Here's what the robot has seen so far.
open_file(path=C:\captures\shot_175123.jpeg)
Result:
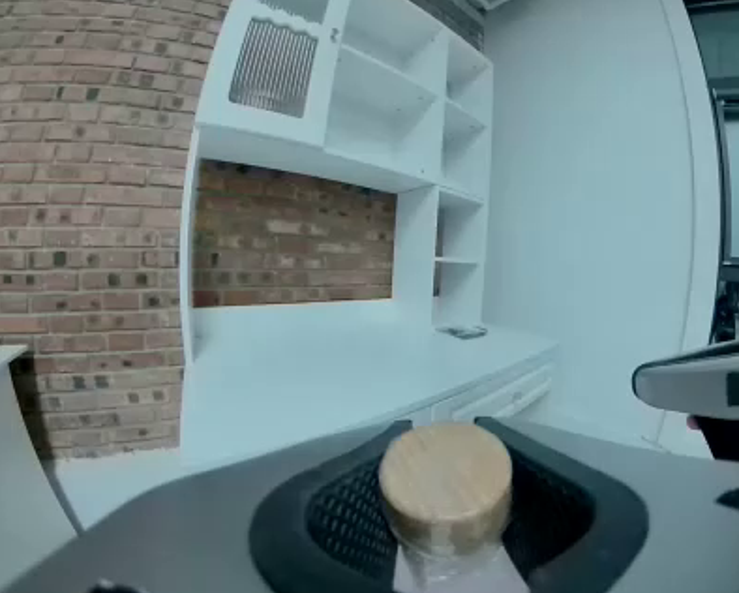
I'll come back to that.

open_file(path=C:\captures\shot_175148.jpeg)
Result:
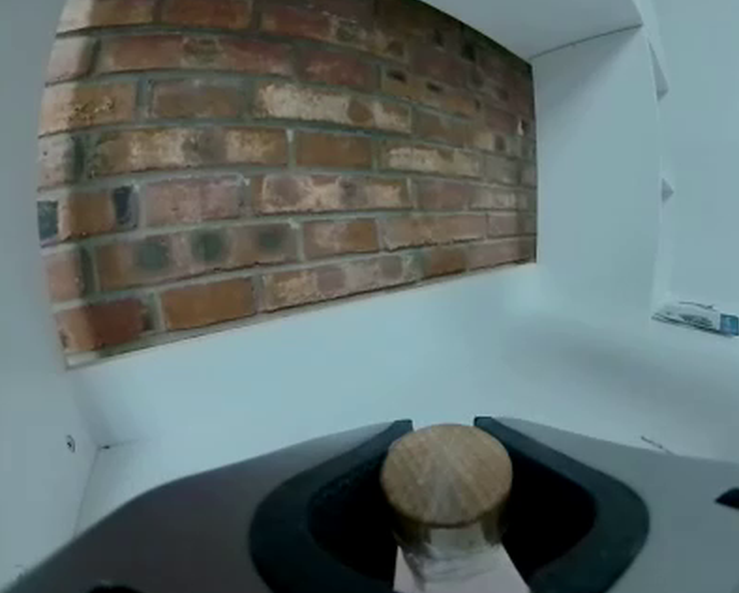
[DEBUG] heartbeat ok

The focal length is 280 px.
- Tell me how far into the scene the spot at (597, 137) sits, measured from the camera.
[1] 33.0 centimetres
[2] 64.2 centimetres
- [1]
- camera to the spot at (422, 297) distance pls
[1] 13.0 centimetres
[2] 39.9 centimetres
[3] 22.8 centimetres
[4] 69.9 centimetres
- [2]
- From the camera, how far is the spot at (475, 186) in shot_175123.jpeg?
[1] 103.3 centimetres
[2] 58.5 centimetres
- [1]
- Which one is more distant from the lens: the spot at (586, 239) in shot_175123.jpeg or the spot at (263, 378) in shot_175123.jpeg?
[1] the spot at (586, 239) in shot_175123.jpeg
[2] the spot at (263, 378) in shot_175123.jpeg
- [1]
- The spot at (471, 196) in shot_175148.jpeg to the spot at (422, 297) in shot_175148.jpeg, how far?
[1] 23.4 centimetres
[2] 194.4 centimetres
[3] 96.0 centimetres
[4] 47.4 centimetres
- [1]
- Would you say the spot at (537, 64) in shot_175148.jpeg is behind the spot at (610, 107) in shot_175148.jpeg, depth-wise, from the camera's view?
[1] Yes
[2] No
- [1]
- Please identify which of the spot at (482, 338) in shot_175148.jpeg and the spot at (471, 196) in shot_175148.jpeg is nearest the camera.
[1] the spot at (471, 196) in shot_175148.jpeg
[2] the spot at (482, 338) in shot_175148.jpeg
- [2]
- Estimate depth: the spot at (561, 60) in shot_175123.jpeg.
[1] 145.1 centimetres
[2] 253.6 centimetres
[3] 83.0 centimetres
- [3]
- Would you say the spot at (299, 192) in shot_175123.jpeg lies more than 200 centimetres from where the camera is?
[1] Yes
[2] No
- [2]
